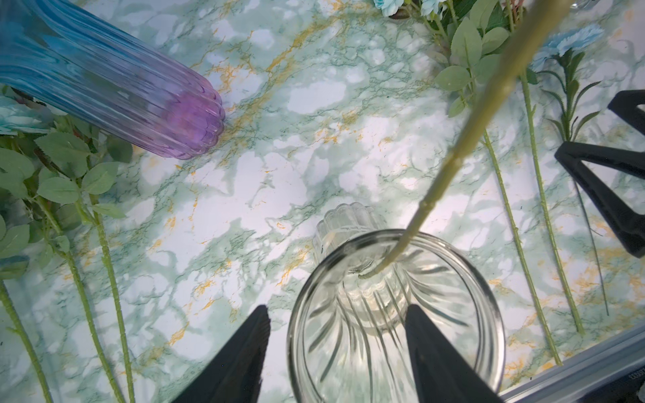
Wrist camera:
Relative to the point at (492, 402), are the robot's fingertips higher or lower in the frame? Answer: Higher.
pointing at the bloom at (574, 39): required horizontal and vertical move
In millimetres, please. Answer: right 304, then up 118
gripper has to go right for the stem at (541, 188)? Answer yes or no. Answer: Yes.
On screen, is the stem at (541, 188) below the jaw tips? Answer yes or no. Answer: No.
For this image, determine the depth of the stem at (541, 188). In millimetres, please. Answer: 322
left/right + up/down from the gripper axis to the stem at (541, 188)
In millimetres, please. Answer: right 296, then down 56
